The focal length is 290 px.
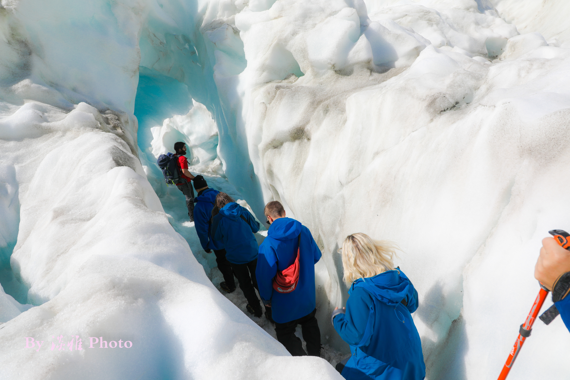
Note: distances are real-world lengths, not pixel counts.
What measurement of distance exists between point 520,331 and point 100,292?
1735 millimetres

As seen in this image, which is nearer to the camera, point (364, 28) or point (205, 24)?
point (364, 28)

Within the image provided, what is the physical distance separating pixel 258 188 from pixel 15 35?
3542 mm

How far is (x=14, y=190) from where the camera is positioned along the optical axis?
2.58 metres

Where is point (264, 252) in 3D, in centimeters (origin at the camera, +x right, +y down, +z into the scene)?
(-14, 45, 206)

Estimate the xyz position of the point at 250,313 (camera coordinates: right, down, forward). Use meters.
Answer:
(-0.36, 1.30, 3.03)

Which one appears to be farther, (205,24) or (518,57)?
(205,24)

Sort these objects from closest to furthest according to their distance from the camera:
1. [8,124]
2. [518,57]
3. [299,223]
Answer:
[299,223], [8,124], [518,57]

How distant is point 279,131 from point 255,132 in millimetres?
586

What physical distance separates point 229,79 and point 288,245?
137 inches

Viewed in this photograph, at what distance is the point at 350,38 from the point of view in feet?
10.8

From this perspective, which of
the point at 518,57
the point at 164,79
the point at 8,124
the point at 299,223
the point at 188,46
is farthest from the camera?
the point at 164,79

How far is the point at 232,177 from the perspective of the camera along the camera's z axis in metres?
5.61

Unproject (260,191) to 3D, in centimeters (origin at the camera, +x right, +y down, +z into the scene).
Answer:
(-38, 3, 452)

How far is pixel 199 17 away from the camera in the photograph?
5.72 metres

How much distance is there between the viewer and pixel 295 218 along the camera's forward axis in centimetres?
352

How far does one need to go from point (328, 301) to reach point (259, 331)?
1816 mm

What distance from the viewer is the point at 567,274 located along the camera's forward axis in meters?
0.89

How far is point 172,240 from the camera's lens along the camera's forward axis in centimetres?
175

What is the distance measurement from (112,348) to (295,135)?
8.65 ft

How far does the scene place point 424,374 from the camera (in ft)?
4.77

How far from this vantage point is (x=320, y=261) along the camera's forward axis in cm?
322

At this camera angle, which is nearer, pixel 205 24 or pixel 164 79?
pixel 205 24
